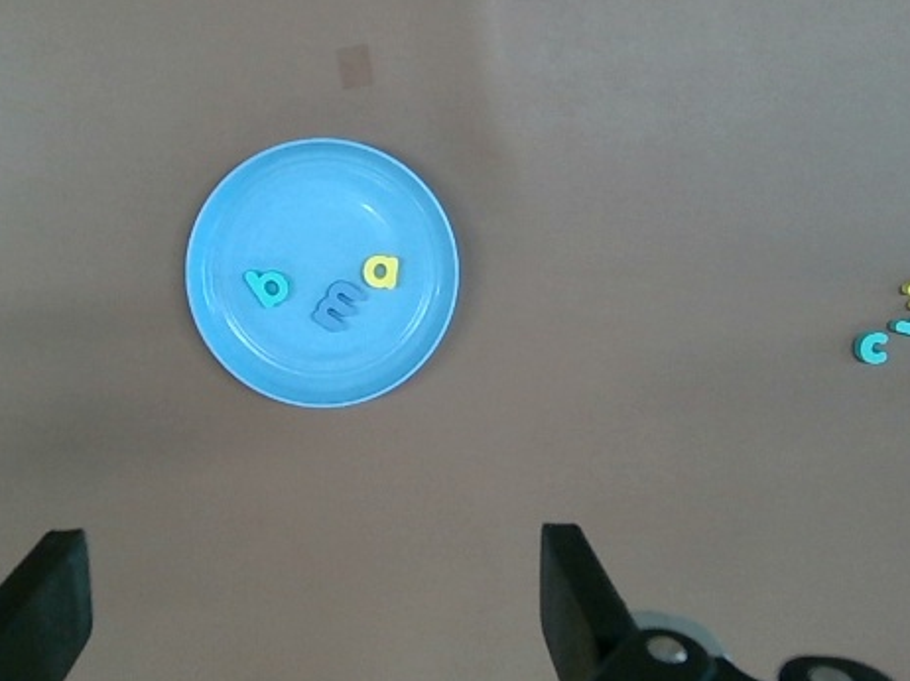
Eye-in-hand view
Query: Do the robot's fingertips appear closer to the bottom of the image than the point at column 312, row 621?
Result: no
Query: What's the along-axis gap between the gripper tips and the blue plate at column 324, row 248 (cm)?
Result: 41.3 centimeters
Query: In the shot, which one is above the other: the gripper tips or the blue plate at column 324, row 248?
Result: the blue plate at column 324, row 248
